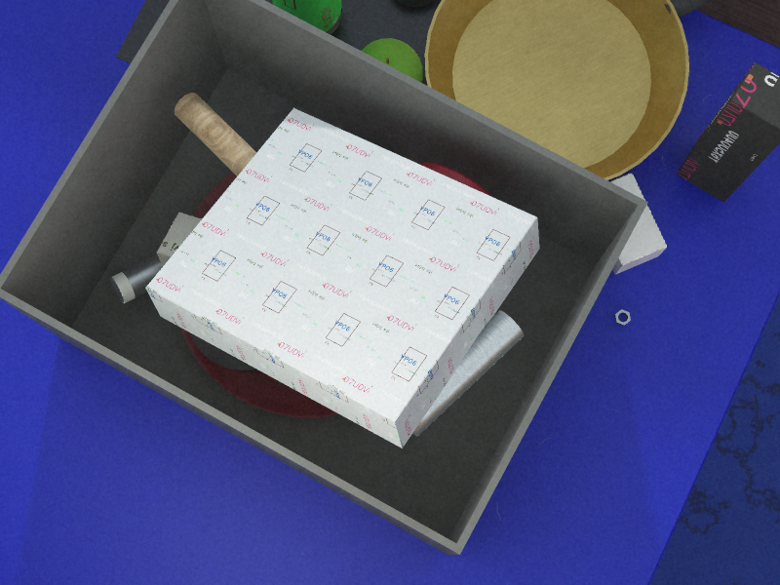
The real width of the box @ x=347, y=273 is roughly 0.23 meters.
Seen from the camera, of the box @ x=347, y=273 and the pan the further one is the pan.
